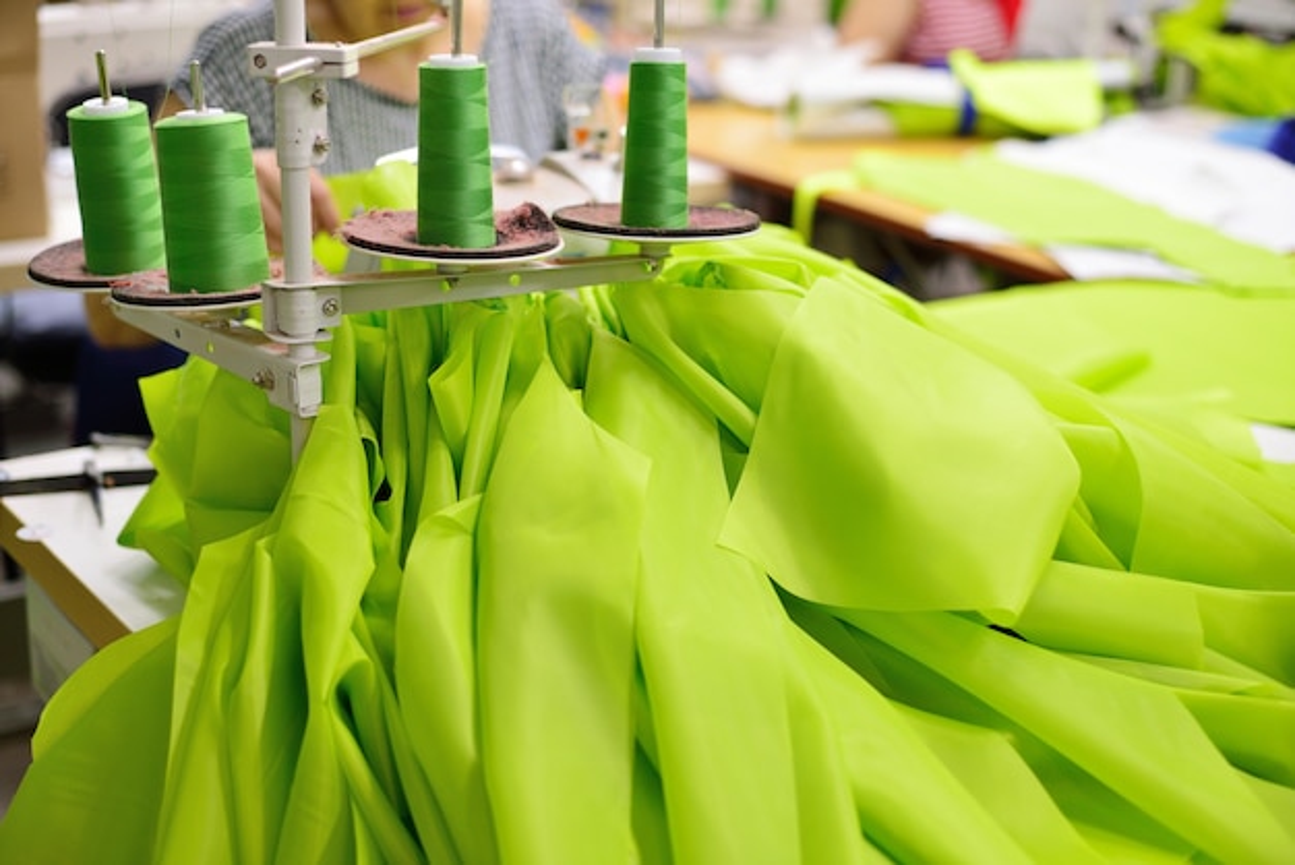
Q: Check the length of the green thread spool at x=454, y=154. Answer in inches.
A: I'd put the green thread spool at x=454, y=154 at 4.7in.
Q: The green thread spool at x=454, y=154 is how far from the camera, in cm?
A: Close to 143.8cm.
